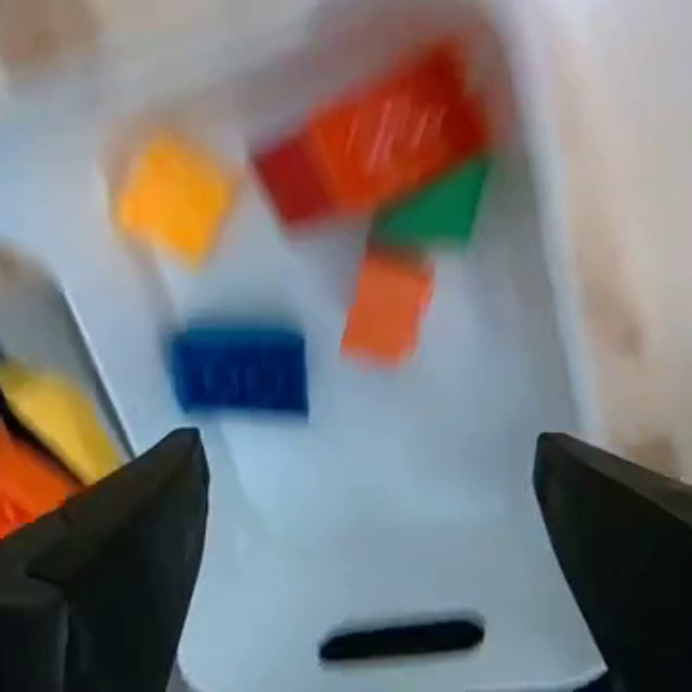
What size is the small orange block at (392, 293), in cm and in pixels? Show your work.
True size ≈ 3.5 cm
Opposite edges: (375, 359), (403, 256)
Size in the image = √((403 − 375)² + (359 − 256)²) = 107 px
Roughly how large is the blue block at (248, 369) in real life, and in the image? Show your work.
True size ≈ 4.8 cm
Opposite edges: (171, 368), (304, 370)
Size in the image = √((304 − 171)² + (370 − 368)²) = 133 px
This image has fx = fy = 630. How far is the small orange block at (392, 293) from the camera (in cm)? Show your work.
Distance from the camera = focal length × true size ÷ size in the image = 630 × 3.5 ÷ 107 = 20.6 cm
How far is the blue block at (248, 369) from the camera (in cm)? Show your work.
Distance from the camera = focal length × true size ÷ size in the image = 630 × 4.8 ÷ 133 = 22.7 cm
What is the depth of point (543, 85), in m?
0.201
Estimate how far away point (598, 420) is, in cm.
23.9
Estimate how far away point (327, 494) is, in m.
0.265
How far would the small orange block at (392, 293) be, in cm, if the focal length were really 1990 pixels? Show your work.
Distance from the camera = focal length × true size ÷ size in the image = 1990 × 3.5 ÷ 107 = 65.1 cm
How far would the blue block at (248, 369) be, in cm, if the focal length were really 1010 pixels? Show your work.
Distance from the camera = focal length × true size ÷ size in the image = 1010 × 4.8 ÷ 133 = 36.5 cm
